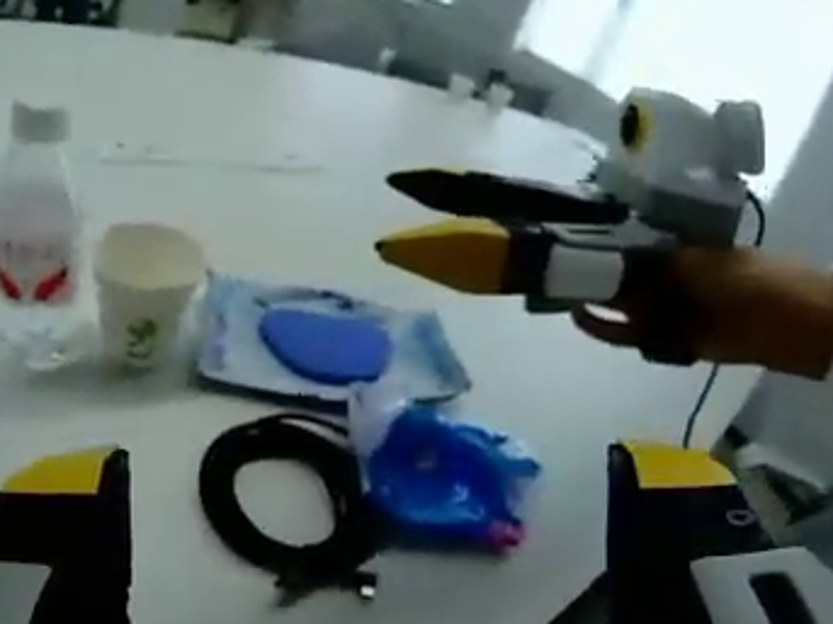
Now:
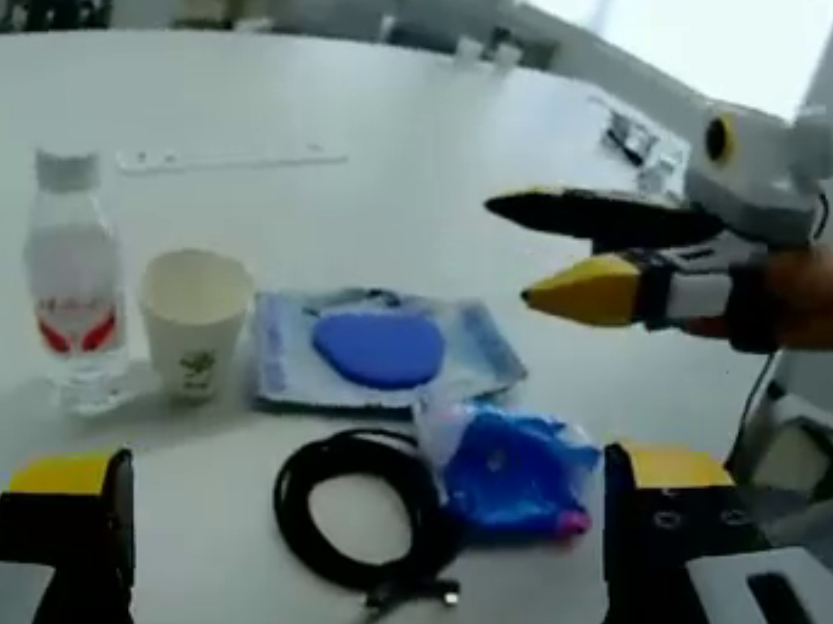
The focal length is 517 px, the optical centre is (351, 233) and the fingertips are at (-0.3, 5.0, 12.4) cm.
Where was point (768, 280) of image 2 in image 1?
[674, 271]
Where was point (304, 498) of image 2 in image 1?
[230, 476]
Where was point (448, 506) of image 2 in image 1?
[370, 497]
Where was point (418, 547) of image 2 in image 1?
[339, 535]
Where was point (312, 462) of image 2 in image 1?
[241, 442]
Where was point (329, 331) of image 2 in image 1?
[276, 322]
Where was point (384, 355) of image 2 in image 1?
[328, 352]
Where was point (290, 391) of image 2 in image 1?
[228, 372]
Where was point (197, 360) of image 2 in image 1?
[141, 328]
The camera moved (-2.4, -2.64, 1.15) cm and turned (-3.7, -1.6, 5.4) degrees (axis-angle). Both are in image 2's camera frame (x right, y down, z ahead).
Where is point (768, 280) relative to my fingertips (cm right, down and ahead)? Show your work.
Match in image 1: (674, 271)
Lens distortion: too large to triangulate
Estimated depth ≈ 20.0 cm
Right of the camera ≈ 21.4 cm
Down from the camera ≈ 2.4 cm
Offset = (right, down, depth) - fingertips = (21.4, 2.4, 20.0) - (-0.3, 5.0, 12.4) = (21.7, -2.6, 7.6) cm
If I closed now, would that point be between the fingertips? no
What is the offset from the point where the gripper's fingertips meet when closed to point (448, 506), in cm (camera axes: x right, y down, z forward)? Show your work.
Match in image 1: (370, 497)
Lens distortion: too large to triangulate
Estimated depth ≈ 25.9 cm
Right of the camera ≈ 5.4 cm
Down from the camera ≈ 15.4 cm
Offset = (right, down, depth) - fingertips = (5.4, 15.4, 25.9) - (-0.3, 5.0, 12.4) = (5.7, 10.4, 13.5) cm
If I closed now, would that point be between the fingertips? no
